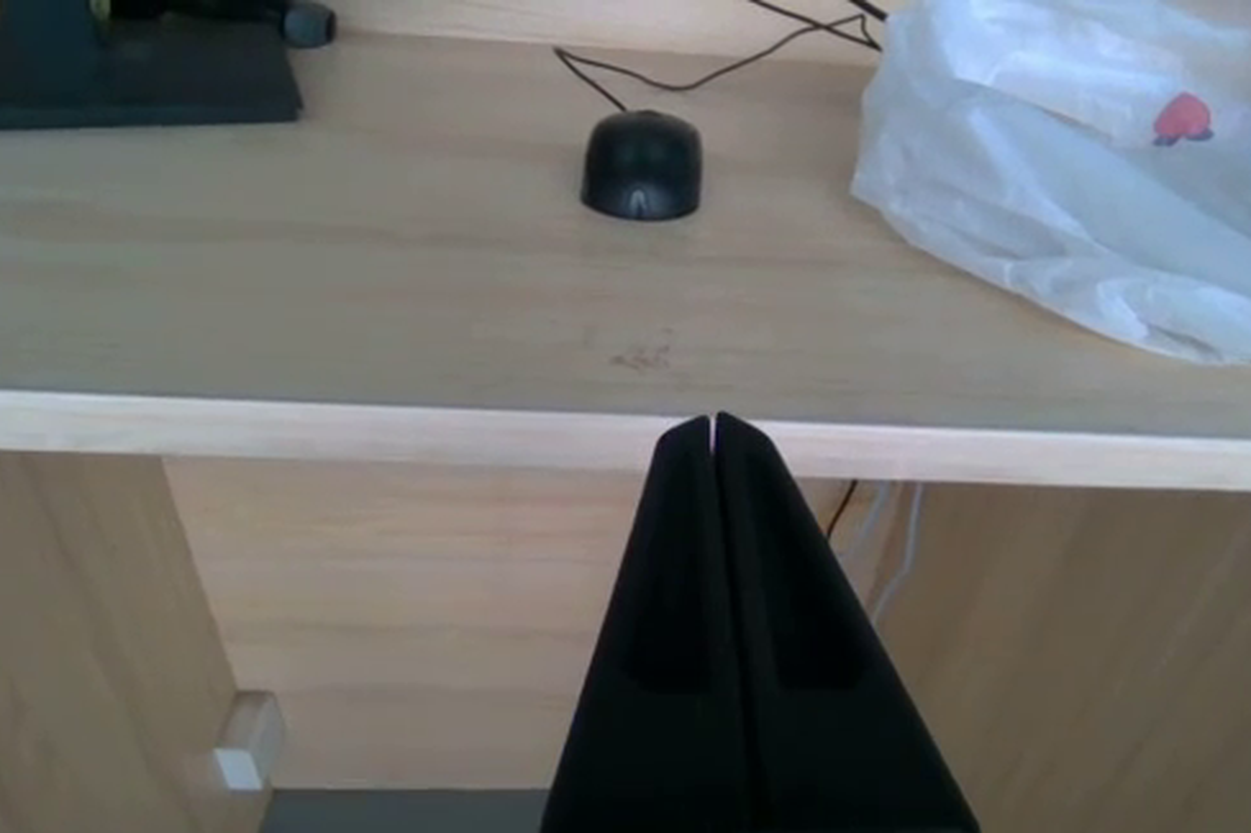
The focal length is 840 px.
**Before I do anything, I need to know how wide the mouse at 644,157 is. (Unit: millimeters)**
Somewhere near 48 mm.

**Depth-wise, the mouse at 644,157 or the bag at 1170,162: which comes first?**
Going with the bag.

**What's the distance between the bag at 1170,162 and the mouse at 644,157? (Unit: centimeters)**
Somewhere around 18.6 cm.

